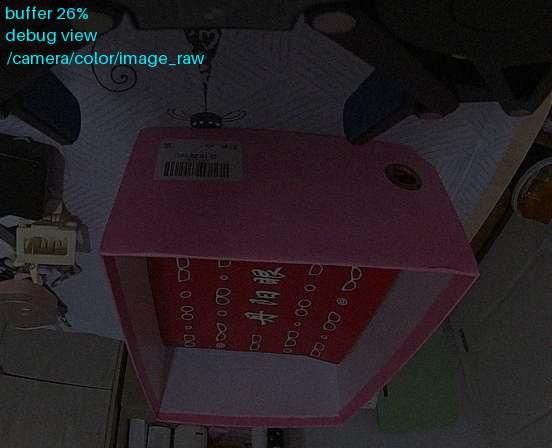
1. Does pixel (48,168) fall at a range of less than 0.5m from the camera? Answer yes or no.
yes
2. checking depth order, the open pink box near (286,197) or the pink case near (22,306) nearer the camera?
the open pink box
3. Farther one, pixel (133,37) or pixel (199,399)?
pixel (199,399)
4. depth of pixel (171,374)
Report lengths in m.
0.408m
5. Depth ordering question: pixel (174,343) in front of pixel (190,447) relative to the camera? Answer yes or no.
yes
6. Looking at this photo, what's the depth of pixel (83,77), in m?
0.225m
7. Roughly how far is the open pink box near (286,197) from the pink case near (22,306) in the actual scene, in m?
0.310m
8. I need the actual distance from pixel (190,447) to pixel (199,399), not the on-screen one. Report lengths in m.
0.771m
